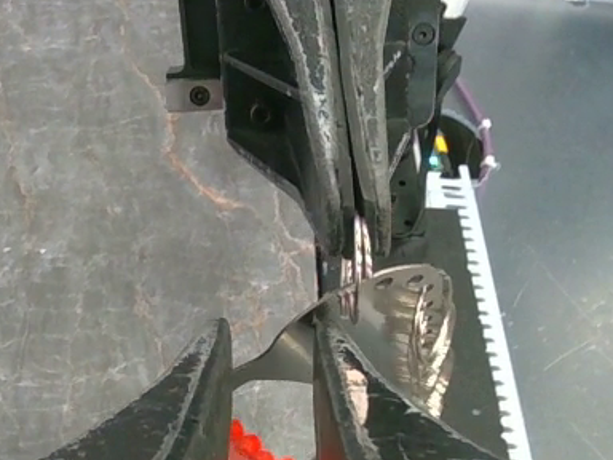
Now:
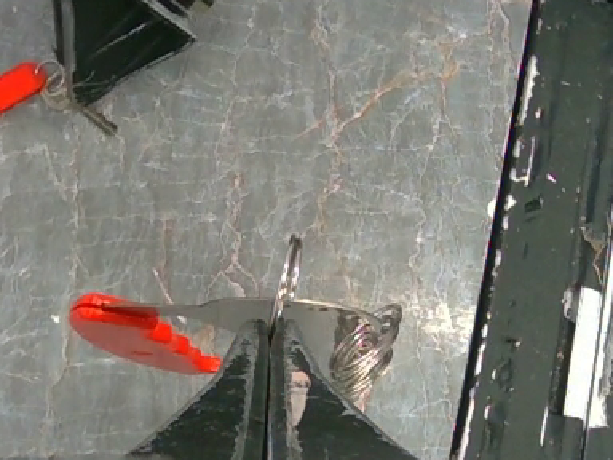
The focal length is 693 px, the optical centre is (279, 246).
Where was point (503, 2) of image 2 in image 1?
[292, 253]
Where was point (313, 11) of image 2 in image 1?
[133, 289]
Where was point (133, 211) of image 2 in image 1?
out of view
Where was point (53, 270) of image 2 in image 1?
out of view
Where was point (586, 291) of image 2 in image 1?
out of view
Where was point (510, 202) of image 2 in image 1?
hidden
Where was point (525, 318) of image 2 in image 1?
out of view
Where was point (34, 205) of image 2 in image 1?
out of view
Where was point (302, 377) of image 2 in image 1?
on the gripper
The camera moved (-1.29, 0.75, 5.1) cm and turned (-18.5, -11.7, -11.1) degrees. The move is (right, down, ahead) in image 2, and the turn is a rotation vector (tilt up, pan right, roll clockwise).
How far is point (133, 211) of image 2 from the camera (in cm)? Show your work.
In image 1: out of view, so can't triangulate
Depth ≈ 37.4 cm
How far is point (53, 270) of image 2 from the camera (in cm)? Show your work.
In image 1: out of view, so can't triangulate
Depth ≈ 36.4 cm
